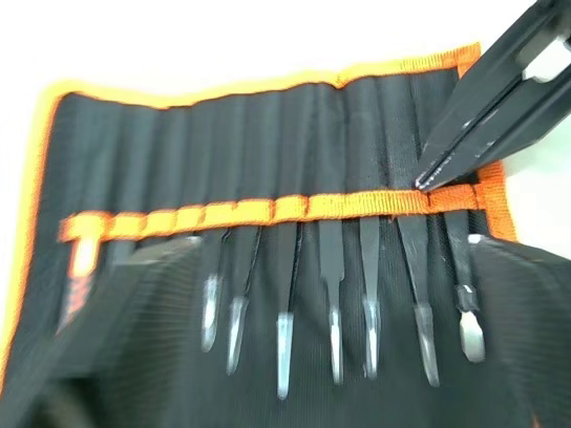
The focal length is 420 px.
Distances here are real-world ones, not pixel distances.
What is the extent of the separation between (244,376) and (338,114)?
0.116 meters

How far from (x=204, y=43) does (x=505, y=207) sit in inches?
6.53

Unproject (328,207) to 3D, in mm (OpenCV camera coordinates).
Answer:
(17, -3, 166)

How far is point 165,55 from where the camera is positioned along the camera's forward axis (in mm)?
222

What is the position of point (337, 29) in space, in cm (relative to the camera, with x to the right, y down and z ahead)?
(2.5, -8.8, 19.5)

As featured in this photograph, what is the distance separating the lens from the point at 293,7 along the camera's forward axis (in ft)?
0.684

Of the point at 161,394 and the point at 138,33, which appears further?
the point at 138,33

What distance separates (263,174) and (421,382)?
4.00 inches

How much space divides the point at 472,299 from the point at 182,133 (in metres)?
0.147

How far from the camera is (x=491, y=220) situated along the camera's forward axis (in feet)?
0.490

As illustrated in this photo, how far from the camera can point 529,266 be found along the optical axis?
0.254 feet

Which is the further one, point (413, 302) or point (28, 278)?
point (28, 278)

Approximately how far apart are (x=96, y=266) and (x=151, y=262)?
0.121 m

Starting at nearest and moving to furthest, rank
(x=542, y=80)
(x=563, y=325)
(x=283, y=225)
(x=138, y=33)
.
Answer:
(x=563, y=325)
(x=542, y=80)
(x=283, y=225)
(x=138, y=33)

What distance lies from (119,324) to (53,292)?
0.478 feet

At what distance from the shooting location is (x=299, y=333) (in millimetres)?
158

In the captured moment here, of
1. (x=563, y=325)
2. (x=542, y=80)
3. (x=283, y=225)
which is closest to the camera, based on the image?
(x=563, y=325)

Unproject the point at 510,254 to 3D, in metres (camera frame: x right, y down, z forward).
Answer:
(0.048, 0.009, 0.085)

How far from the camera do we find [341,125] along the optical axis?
0.594 feet

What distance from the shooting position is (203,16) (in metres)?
0.225

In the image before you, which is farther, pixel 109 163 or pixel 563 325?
pixel 109 163

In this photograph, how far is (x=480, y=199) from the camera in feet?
0.504

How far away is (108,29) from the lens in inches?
9.61
